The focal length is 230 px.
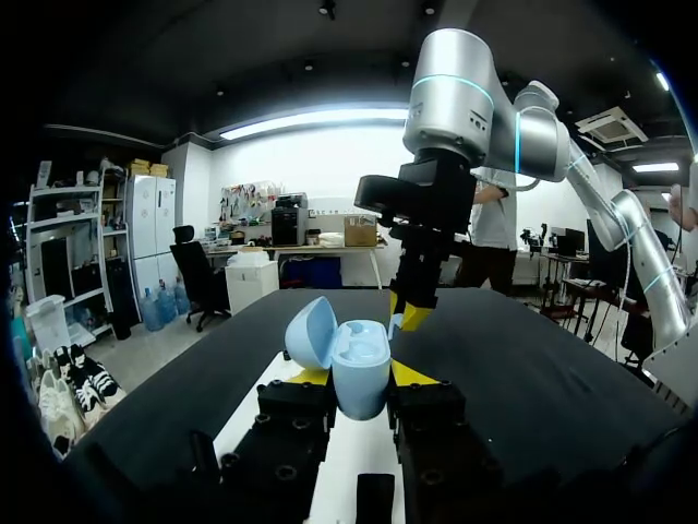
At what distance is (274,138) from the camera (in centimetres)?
285.9

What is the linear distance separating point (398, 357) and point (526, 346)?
219mm

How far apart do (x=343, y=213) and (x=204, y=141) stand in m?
2.787

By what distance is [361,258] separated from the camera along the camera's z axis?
3048mm

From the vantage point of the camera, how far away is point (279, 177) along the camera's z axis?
9.664 feet

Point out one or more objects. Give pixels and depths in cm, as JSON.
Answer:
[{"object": "open case", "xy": [360, 386], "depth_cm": 8.0}]

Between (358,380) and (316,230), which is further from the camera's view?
(316,230)

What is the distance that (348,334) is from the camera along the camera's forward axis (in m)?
0.105

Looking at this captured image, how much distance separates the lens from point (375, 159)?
2.830 meters

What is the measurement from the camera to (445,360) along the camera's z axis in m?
0.292

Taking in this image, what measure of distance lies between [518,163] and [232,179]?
386.1 cm

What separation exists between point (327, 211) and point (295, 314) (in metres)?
2.699

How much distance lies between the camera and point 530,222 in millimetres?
2667

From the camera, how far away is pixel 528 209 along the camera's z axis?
2.646 metres

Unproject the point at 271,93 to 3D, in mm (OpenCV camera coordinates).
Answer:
(-1316, -2542, 2271)

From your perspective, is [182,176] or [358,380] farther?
[182,176]

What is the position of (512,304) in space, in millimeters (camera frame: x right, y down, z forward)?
(380, 75, 506)

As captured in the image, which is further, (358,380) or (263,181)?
(263,181)
